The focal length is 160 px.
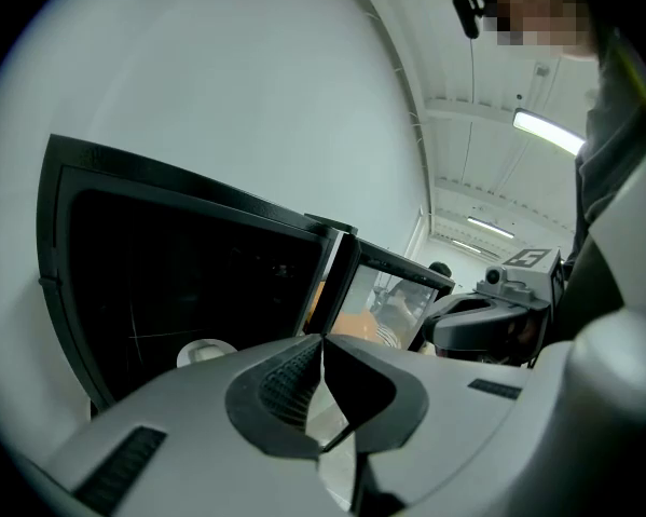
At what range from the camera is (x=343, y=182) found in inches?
43.20

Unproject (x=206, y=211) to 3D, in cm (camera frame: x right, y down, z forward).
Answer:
(-10.8, -4.3, 12.7)

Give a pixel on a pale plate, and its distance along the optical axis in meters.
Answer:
[204,353], 0.283 meters

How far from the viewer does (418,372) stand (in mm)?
49

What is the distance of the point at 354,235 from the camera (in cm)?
26.0

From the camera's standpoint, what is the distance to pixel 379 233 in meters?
1.858

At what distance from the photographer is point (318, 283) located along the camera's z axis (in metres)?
0.308

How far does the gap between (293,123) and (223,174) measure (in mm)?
426

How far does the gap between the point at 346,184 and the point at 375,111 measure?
2.294 feet

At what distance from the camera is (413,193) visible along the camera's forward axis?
2.321 metres

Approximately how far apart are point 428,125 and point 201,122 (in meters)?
2.435

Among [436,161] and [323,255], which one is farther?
[436,161]

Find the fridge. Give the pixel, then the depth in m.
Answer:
[188,266], 0.366 m

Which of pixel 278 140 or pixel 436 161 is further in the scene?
pixel 436 161

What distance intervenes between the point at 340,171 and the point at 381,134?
659 millimetres

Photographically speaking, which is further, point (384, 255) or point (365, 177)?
point (365, 177)

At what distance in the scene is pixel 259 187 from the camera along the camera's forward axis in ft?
2.219

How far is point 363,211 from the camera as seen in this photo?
4.744 feet

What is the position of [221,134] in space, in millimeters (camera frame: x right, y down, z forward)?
(-372, -454, 447)
